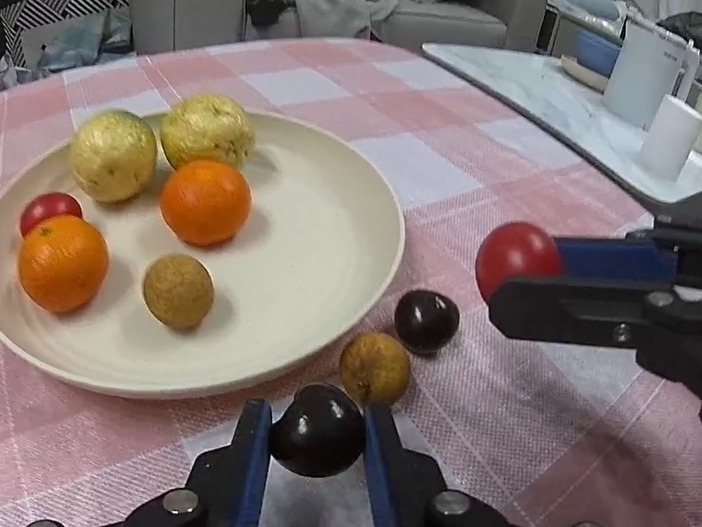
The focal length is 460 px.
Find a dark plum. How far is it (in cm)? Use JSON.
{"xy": [318, 441], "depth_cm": 12.1}
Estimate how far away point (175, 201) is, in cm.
22.4
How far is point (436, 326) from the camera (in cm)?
19.7
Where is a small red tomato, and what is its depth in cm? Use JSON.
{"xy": [49, 211], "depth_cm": 21.3}
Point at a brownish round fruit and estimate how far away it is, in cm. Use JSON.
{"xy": [374, 368], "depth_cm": 17.5}
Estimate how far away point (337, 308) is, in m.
0.216
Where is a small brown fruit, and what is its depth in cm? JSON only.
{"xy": [179, 291], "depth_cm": 18.5}
